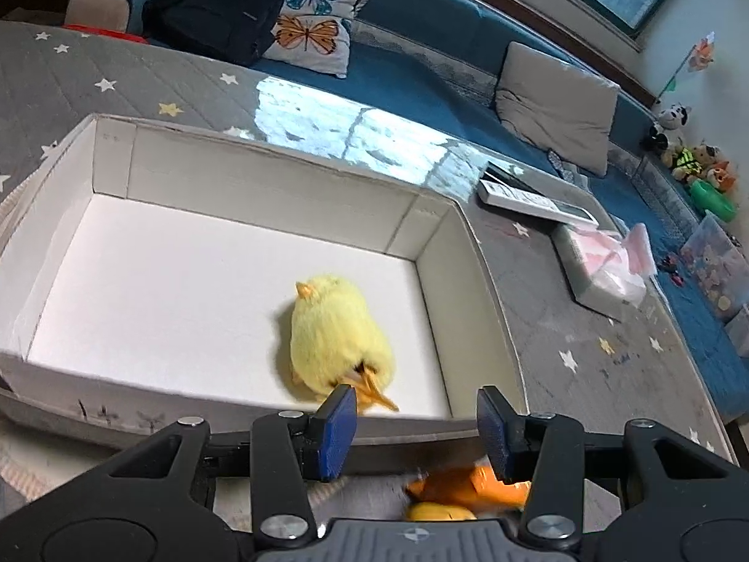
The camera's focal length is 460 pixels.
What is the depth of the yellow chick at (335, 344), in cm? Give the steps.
Actual size ≈ 5.4 cm
Endpoints: (290, 347), (387, 341)
Size in the image = √((387 - 290)² + (347 - 341)²) = 97 px
Depth = focal length × actual size / size in the image = 460 × 5.4 / 97 = 25.6 cm
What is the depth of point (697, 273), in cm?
169.0
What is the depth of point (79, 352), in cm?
20.2
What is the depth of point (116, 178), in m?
0.267
